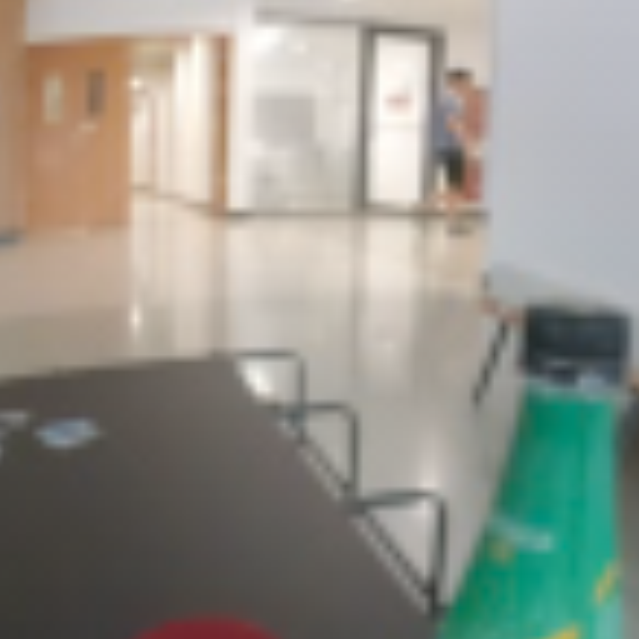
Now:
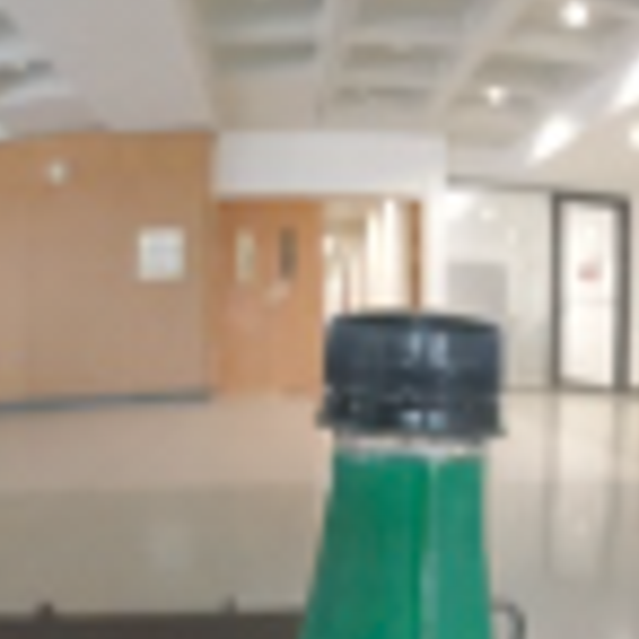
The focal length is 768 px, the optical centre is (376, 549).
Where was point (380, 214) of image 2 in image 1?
[188, 51]
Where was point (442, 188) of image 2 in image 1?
[251, 23]
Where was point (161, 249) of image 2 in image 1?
out of view
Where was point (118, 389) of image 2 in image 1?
out of view
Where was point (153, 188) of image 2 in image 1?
out of view
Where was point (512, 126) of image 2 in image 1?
out of view
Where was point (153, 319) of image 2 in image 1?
out of view
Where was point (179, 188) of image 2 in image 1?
out of view
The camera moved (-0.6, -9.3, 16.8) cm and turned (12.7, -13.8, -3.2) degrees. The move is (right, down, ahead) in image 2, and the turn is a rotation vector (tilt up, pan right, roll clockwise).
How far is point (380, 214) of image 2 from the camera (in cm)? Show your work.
Match in image 1: (188, 51)
Lens distortion: too large to triangulate
Depth ≈ 673.0 cm
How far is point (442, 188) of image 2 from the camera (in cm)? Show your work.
Match in image 1: (251, 23)
Lens distortion: too large to triangulate
Depth ≈ 655.2 cm
